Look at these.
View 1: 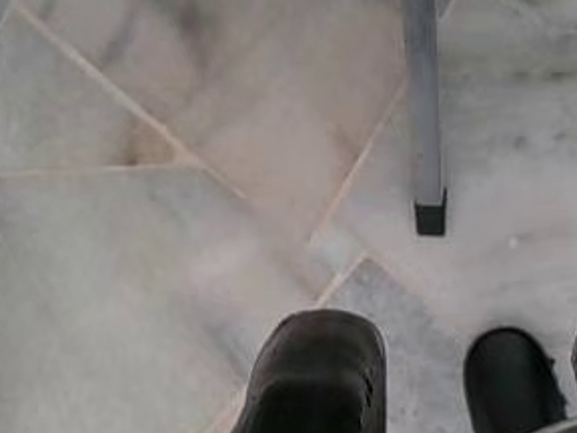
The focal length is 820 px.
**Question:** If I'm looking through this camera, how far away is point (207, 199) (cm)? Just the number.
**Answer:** 67.3

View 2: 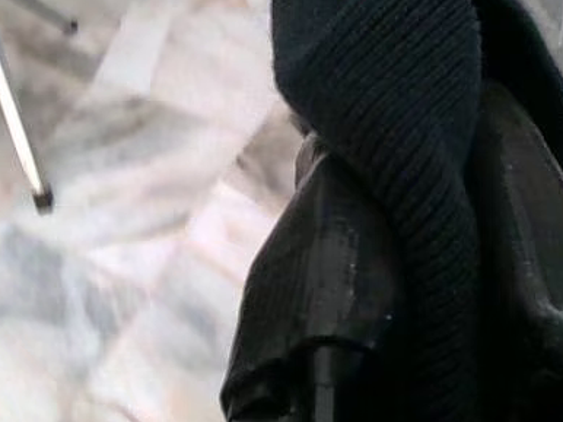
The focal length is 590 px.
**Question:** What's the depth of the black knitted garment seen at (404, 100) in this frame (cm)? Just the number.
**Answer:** 5.8

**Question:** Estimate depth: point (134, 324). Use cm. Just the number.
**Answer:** 88.0

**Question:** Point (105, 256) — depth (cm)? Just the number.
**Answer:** 94.6

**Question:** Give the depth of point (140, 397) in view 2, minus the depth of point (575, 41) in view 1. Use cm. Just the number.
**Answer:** 21.0

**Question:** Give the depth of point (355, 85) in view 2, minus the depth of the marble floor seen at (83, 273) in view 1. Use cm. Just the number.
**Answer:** -63.5

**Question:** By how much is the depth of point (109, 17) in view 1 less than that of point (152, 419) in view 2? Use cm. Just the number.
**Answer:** 10.5

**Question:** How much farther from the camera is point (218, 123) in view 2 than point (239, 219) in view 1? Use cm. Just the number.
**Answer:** 40.4

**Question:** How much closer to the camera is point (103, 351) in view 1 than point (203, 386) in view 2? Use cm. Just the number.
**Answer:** 13.4

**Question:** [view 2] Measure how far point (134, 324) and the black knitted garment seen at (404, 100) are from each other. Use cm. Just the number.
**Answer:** 86.9

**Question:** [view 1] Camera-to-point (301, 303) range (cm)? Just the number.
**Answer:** 64.8

